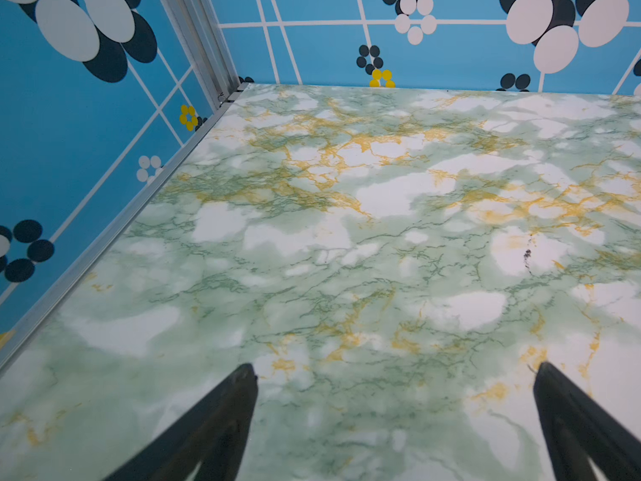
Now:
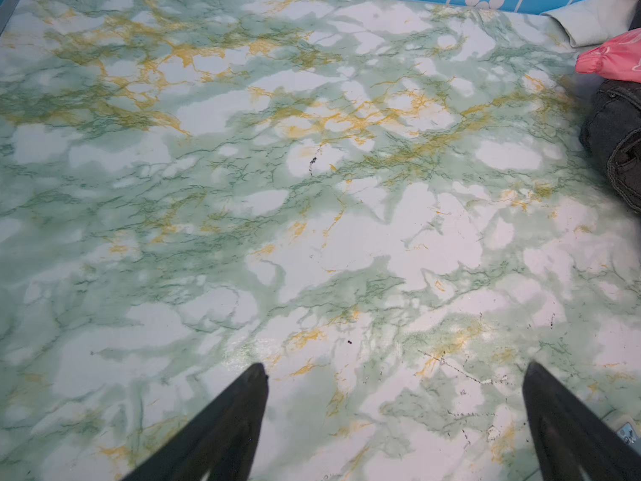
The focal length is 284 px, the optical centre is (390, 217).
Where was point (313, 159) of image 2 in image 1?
[527, 253]
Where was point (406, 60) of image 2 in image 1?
[601, 143]
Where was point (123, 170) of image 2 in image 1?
[299, 254]
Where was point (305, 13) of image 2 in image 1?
[474, 106]
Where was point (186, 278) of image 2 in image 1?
[376, 433]
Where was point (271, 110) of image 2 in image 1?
[459, 192]
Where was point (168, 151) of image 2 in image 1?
[348, 234]
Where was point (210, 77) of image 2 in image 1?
[388, 160]
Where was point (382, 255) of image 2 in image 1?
out of view
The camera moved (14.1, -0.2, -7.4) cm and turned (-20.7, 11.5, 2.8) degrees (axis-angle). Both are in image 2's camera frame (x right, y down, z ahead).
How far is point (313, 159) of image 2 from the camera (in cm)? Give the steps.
Match in image 1: (527, 253)
Lens distortion: small
Without the rotation = (527, 253) rotated by (20.7, -11.5, -2.8) degrees = (463, 145)
Disparity in x = 463 - 313 = 150 px
Pixels from centre = 463 - 390 = 73 px
Depth = (focal length * move right - pixels from centre * move ahead) / disparity = (284 * 14.1 - 73 * (-7.4)) / 150 = (4004.4 - (-540.2)) / 150 = 4544.6 / 150 = 30.3 cm
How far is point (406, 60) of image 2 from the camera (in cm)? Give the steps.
Match in image 1: (601, 143)
Lens distortion: small, but non-square pixels can throw off triangulation
Depth by eye: about 36.9 cm
